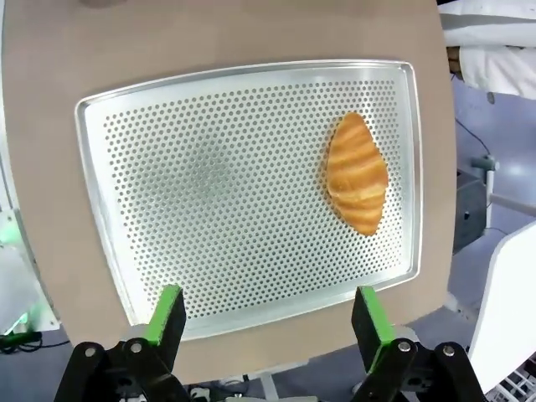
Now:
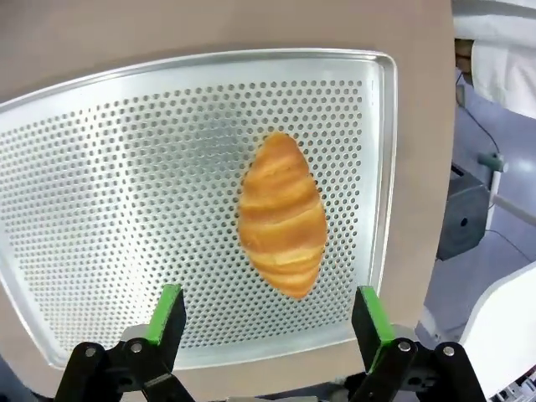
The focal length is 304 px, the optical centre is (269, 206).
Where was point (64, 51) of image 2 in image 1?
[192, 51]
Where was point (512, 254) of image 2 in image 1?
hidden
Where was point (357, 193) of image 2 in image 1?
[398, 157]
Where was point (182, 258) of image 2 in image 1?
[283, 212]
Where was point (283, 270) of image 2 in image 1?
[364, 205]
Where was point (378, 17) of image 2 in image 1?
[399, 38]
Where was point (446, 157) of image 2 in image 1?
[452, 131]
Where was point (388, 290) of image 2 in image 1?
[426, 236]
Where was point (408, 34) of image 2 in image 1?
[417, 49]
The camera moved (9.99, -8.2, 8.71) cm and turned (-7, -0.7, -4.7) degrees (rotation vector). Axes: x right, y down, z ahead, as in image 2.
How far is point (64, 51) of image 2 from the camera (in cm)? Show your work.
In image 1: (192, 51)
Lens distortion: too large to triangulate
Depth ≈ 18.0 cm
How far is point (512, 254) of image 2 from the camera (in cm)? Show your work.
In image 1: hidden, so can't triangulate
Depth ≈ 167.3 cm
